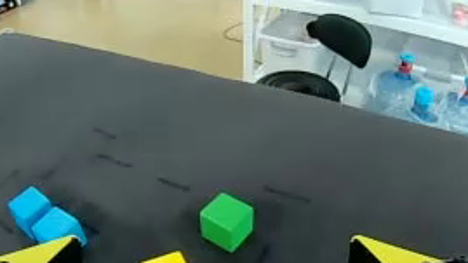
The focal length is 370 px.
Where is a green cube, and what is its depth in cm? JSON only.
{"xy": [227, 222], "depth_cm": 26.4}
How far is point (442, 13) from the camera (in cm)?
139.2
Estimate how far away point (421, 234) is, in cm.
27.6
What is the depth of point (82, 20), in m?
3.08
